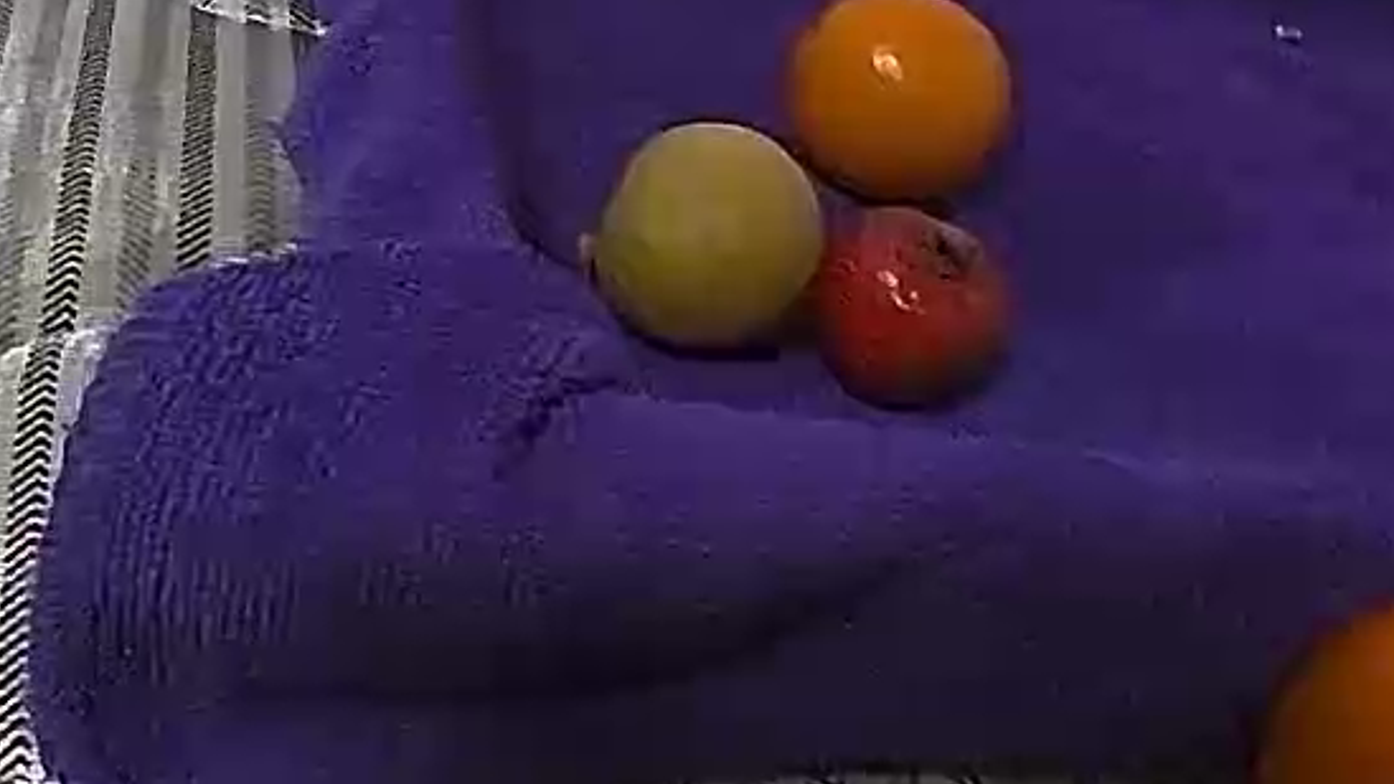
Check this for me: is the yellow-green fruit at pixel 704,249 narrower than 4.4 centimetres?
yes
To reach the yellow-green fruit at pixel 704,249, which way would the purple towel at pixel 394,536 need to slide across the image, right or left?
right
Find the purple towel at pixel 394,536 in the image. Is the reddish fruit at pixel 915,295 to the right or left of it?
right
Should the yellow-green fruit at pixel 704,249 go down or up in the frame in order to reach the purple towel at pixel 394,536?
down
Answer up or down. In the frame, which way is the reddish fruit at pixel 915,295 from the purple towel at pixel 394,536?
up
